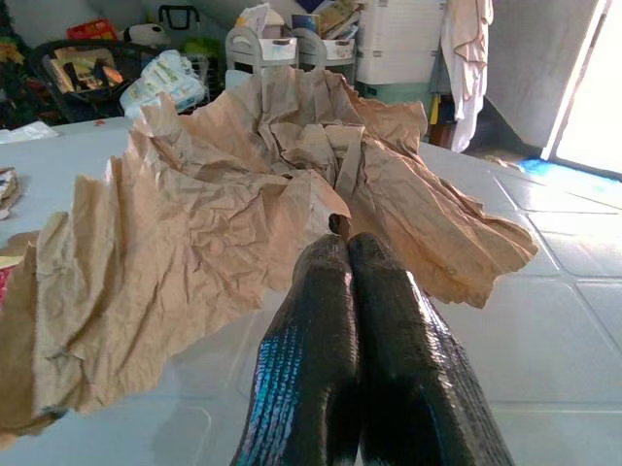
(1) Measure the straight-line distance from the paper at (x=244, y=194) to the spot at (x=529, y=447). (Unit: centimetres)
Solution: 17 centimetres
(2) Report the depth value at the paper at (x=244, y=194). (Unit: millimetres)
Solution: 138 millimetres
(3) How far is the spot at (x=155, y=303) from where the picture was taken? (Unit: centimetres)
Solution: 13 centimetres
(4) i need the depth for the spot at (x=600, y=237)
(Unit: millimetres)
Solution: 356 millimetres
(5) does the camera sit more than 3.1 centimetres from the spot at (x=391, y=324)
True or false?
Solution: true
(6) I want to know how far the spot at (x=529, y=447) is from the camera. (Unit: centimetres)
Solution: 18 centimetres
